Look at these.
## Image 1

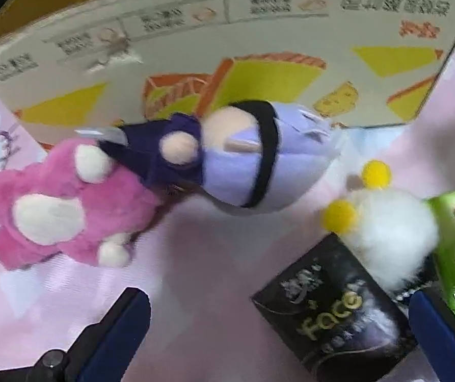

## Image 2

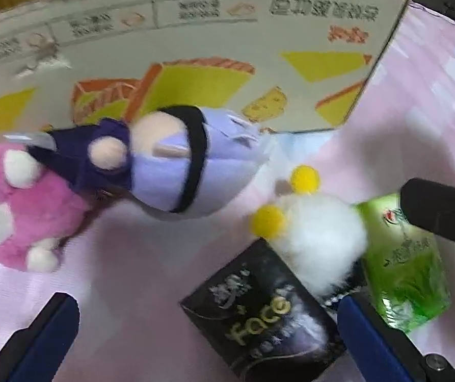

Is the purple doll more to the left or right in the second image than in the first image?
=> Left
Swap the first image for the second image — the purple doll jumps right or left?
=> Left
